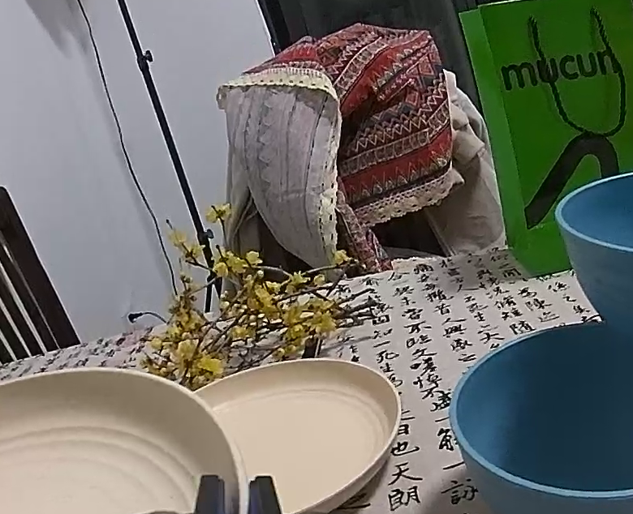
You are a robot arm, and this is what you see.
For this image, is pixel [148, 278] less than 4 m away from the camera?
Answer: Yes
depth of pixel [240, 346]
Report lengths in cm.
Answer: I'd say 61.9 cm.
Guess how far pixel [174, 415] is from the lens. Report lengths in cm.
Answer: 18.5 cm, roughly.
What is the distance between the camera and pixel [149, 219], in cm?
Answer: Its depth is about 212.9 cm.
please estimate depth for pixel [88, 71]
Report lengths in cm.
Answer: About 189.4 cm from the camera.
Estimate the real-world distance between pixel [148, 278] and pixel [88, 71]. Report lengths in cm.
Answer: Roughly 75.2 cm.
